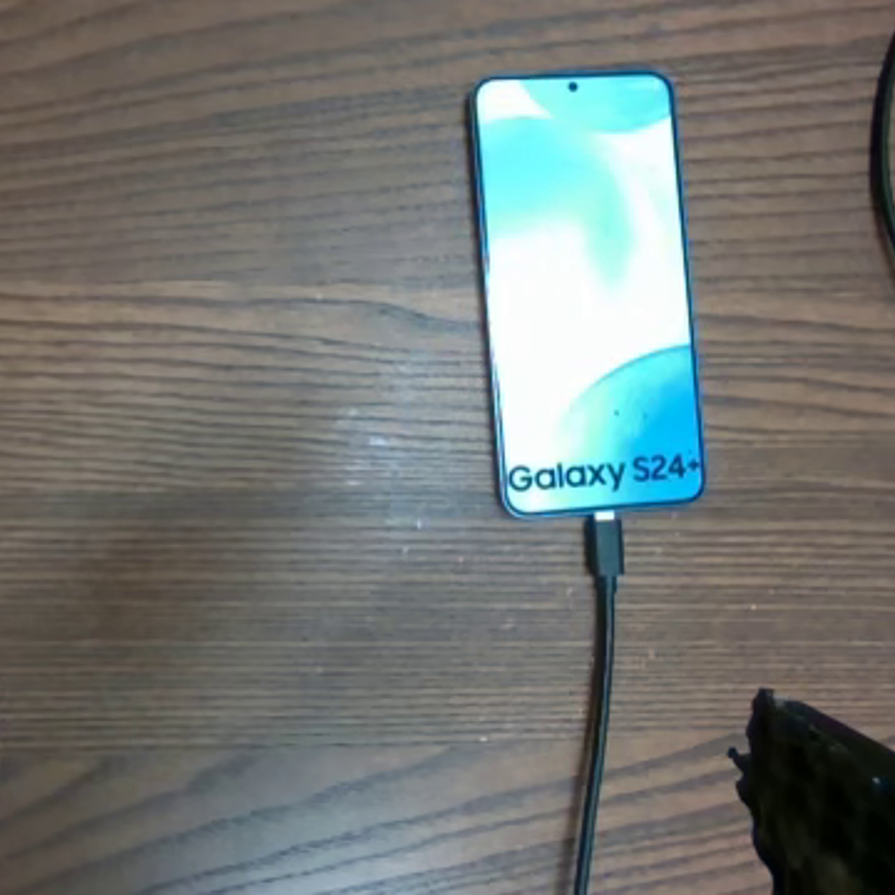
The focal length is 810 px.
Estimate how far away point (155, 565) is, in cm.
28.1
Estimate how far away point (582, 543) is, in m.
0.294
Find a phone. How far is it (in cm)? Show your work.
Pixel: (590, 294)
Edge pixels: (570, 76), (605, 507)
Apparent span = sqrt((605 - 570)**2 + (507 - 76)**2) = 432 px
True span ~ 15.6 cm
Distance = focal length * true span / apparent span = 810 * 15.6 / 432 = 29.2 cm
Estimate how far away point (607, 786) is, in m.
0.293
